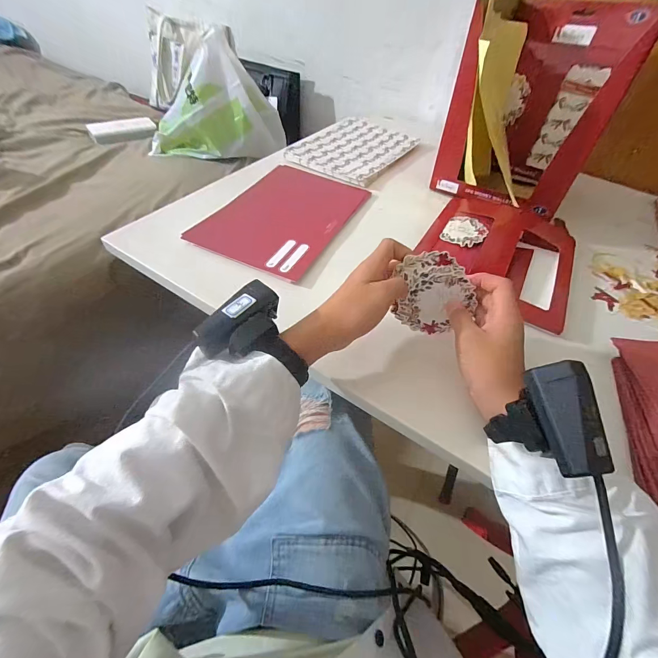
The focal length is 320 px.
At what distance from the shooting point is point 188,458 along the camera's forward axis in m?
0.198

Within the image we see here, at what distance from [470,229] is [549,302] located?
0.147 meters

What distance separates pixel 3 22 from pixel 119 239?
1.732 m

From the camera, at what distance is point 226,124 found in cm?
76.4

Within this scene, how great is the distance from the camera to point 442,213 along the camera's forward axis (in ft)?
1.640

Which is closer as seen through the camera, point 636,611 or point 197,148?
point 636,611

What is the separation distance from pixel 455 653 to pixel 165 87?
4.772ft

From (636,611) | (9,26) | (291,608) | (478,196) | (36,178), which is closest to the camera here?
(636,611)

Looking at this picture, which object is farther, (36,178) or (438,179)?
(36,178)

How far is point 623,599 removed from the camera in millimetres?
183

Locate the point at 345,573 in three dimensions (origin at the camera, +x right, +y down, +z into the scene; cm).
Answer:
(1.6, 23.4, 30.7)

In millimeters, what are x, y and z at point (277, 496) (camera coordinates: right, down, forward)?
(-58, 186, 355)

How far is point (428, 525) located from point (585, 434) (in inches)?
25.46

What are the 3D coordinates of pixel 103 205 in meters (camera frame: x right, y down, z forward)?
(-0.469, -0.257, 0.666)

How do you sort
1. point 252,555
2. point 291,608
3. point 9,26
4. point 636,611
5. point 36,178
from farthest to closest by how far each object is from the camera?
point 9,26 → point 36,178 → point 252,555 → point 291,608 → point 636,611

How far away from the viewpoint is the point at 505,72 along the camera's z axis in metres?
0.531

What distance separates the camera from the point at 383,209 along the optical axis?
0.514 m

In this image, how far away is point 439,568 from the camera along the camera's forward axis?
1.558 ft

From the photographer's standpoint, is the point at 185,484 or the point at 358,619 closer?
the point at 185,484

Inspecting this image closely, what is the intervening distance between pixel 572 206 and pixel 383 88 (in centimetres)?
52.8

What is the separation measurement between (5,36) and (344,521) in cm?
218.4

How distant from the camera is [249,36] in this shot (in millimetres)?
912

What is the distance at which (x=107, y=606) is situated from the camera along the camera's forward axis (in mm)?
158
